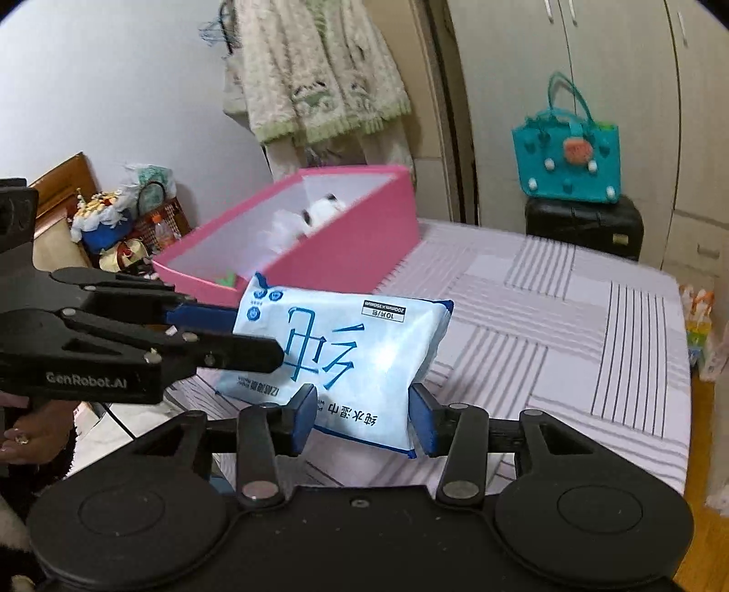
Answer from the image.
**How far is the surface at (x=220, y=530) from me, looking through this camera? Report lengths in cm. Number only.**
4.4

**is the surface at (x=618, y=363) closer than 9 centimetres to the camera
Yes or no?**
no

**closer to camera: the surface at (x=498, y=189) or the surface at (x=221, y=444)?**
surface at (x=221, y=444)

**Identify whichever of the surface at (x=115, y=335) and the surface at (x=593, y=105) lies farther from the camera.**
surface at (x=593, y=105)

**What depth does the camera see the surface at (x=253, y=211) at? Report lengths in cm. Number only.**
46.2

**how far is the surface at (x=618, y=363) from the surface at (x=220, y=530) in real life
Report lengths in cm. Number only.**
31.9

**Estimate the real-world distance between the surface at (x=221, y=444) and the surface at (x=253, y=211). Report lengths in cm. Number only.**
43.4

